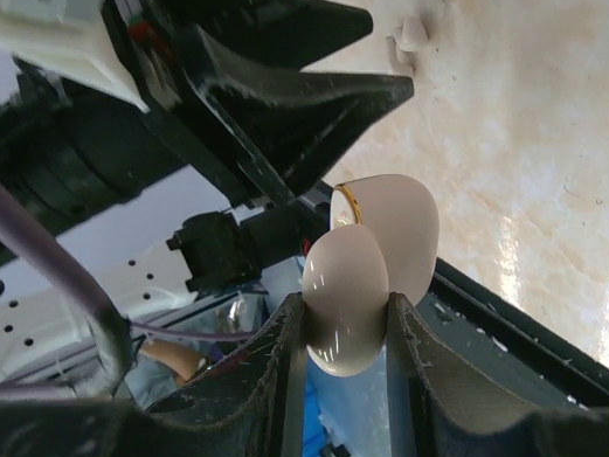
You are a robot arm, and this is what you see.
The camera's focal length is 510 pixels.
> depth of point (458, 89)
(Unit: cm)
About 26.9 cm
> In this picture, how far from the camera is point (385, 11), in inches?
About 12.0 in
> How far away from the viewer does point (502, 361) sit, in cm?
About 8.9 cm
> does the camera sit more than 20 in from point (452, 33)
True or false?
False
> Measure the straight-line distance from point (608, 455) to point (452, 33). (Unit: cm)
About 25.8 cm
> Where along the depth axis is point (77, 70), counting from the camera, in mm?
About 154 mm
